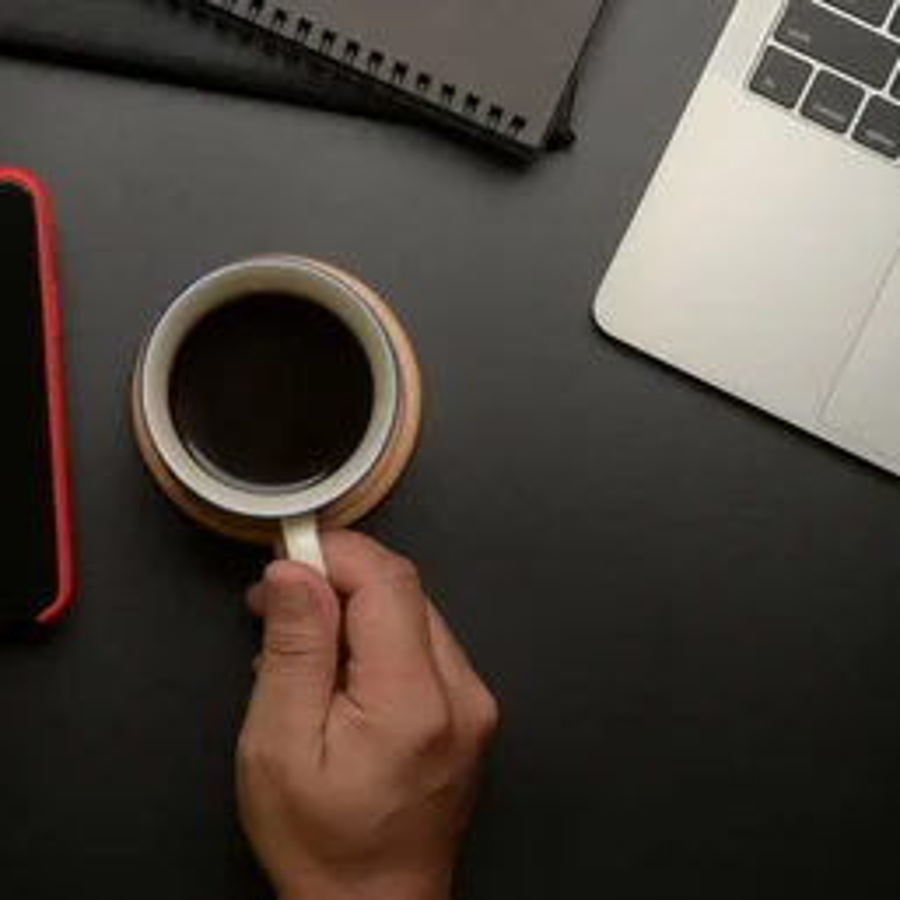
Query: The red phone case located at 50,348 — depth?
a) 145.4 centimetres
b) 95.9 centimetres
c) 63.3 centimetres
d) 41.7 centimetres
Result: c
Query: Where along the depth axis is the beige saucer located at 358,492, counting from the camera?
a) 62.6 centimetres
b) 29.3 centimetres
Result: a
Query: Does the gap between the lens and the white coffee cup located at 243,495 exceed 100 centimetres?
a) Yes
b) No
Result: b
